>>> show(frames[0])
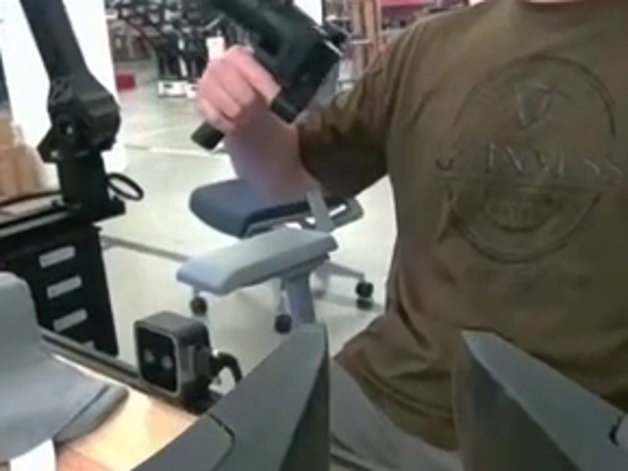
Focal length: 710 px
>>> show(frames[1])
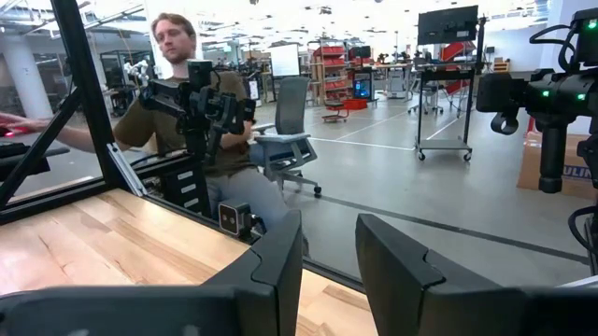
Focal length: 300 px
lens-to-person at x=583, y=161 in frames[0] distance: 57.3 cm
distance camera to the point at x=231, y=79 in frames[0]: 61.7 cm
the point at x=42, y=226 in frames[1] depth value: 57.5 cm
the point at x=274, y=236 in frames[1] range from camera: 8.4 cm
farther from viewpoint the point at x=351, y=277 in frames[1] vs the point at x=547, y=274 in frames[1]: The point at x=547, y=274 in frames[1]
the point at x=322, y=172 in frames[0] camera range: 78.1 cm
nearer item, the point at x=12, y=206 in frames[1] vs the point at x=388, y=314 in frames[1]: The point at x=388, y=314 in frames[1]
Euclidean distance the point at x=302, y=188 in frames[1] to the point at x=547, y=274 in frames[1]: 163.8 cm
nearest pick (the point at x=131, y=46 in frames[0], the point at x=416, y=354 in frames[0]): The point at x=416, y=354 in frames[0]
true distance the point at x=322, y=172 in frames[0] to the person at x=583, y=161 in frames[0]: 29.7 cm
